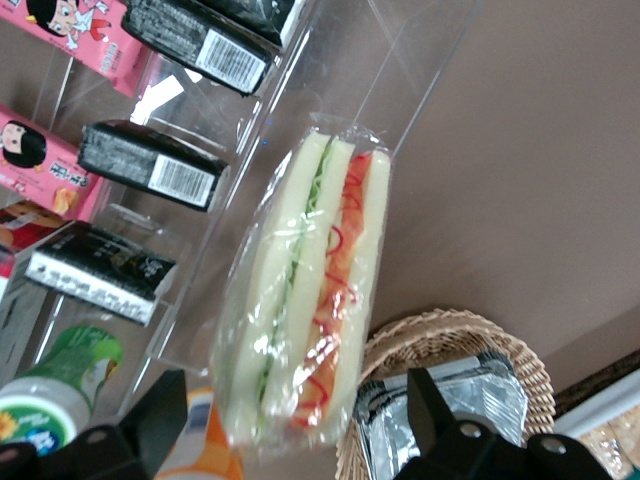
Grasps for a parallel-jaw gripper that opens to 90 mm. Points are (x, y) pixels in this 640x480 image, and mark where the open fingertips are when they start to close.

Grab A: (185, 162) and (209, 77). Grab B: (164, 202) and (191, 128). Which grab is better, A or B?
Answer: B

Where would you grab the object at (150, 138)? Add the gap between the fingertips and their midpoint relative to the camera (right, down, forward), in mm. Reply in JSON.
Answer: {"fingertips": [[155, 200], [180, 121]], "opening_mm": 53, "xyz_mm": [-98, -49, 240]}

